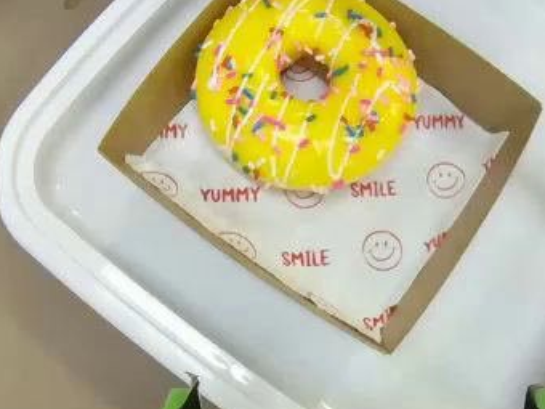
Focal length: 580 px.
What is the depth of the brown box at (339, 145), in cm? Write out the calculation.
Actual size ≈ 15.0 cm
Opposite edges: (179, 37), (474, 236)
Size in pixels = sqrt((474 - 179)^2 + (236 - 37)^2) = 356 px
Depth = focal length * actual size / size in pixels = 580 * 15.0 / 356 = 24.4 cm
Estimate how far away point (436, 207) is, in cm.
25.8
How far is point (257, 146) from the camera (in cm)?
22.0
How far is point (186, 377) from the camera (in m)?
0.214
